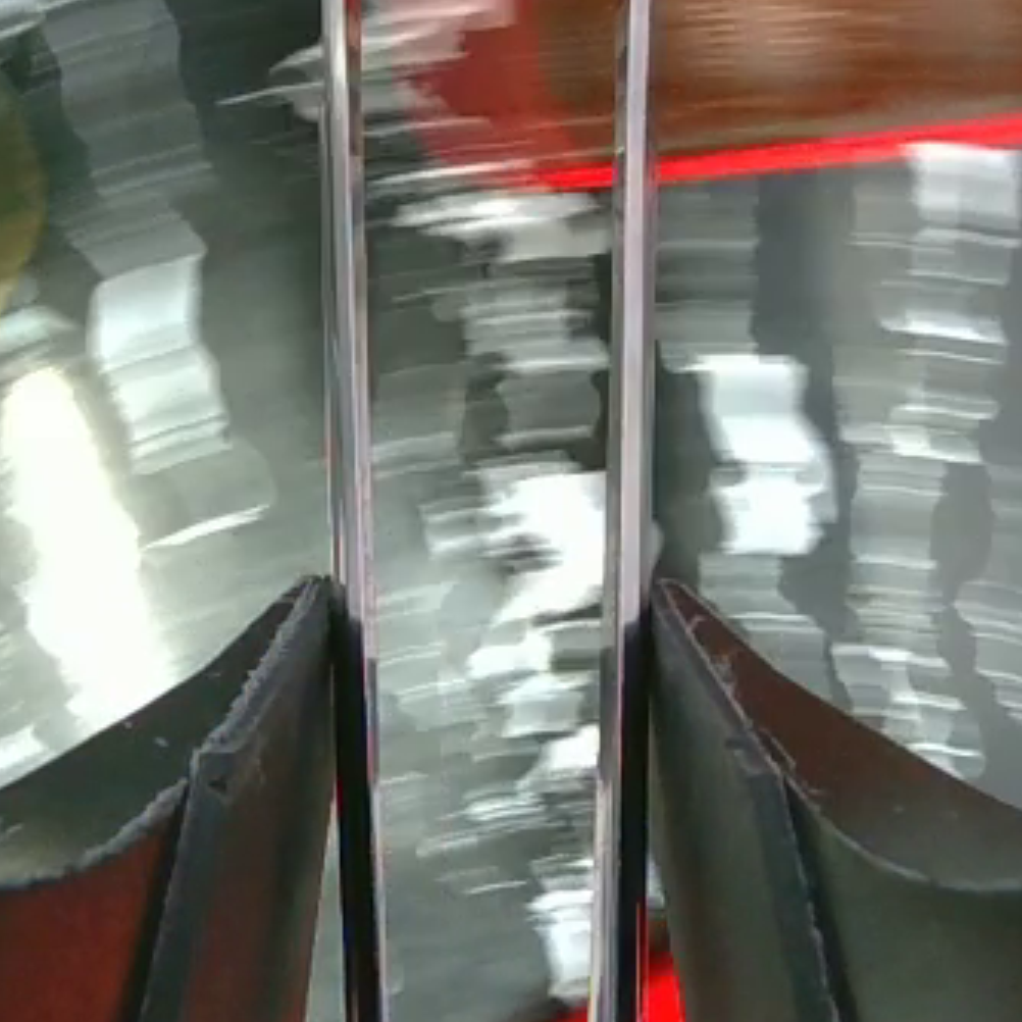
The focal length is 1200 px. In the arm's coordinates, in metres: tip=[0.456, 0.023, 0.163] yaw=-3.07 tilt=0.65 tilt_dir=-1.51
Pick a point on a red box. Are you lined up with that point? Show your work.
Red box: pixel (980, 13)
Spot straight below the gripper: (495, 398)
Error right in the picture ≈ 0.112 m
Error up in the picture ≈ 0.088 m
Picture right, in the arm's axes = (cos(yaw), sin(yaw)) = (cos(-3.07), sin(-3.07)) = (-0.997, -0.072)
Picture up, in the arm's axes = (-sin(yaw), cos(yaw)) = (0.072, -0.997)
Move = error right * picture right + error up * picture up = 0.112 * (-0.997, -0.072) + 0.088 * (0.072, -0.997) = (-0.105, -0.096) m
Goal = tip + move = (0.456, 0.023) + (-0.105, -0.096) = (0.351, -0.073) m
Length of the move = sqrt((-0.105)^2 + (-0.096)^2) = 0.142 m
Lined up (within 0.02 m)? 0.142 >= 0.02, so no
